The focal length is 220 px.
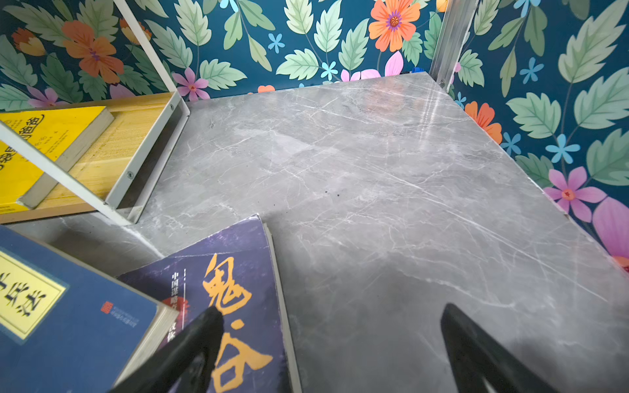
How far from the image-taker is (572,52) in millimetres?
238

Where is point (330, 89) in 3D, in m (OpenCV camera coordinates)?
(0.003, -0.162, 0.380)

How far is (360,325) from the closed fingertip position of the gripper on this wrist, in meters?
0.075

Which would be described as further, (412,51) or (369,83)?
(412,51)

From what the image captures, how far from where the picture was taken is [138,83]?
15.33 inches

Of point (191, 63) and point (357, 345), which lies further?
point (191, 63)

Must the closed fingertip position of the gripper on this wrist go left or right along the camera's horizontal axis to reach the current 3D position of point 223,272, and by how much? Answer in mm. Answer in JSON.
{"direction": "left", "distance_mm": 77}

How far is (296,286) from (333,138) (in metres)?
0.186

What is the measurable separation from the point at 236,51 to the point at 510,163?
0.430 meters

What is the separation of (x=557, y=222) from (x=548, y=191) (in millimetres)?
111

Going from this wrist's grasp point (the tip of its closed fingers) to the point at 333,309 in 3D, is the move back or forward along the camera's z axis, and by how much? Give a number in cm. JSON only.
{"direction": "forward", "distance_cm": 6.7}

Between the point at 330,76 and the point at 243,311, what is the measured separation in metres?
0.400

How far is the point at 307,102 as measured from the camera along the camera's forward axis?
359 millimetres

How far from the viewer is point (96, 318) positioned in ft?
0.479

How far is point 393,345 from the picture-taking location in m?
0.146

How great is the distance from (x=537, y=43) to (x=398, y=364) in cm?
36.9

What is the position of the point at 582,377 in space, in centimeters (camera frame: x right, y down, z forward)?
(15.4, 10.8, 13.4)

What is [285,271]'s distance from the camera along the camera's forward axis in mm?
183

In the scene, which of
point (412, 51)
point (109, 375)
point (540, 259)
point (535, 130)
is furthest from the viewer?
point (412, 51)

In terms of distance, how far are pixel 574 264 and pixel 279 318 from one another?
0.756ft

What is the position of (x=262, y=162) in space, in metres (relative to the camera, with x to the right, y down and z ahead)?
(-0.082, -0.032, 0.275)

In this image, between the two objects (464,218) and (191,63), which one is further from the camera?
(191,63)

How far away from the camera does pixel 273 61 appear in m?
0.394

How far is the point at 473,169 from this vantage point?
24.6 centimetres

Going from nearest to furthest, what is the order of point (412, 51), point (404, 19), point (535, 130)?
point (535, 130) < point (404, 19) < point (412, 51)

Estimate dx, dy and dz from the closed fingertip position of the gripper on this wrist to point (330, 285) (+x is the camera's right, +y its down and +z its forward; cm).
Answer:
(0.2, 2.0, 7.9)

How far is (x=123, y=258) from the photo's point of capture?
7.95 inches
